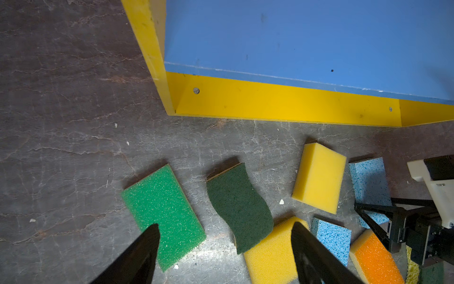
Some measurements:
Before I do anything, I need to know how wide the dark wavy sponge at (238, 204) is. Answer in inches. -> About 2.7 inches.
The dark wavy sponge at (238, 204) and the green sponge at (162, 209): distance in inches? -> About 4.2 inches.
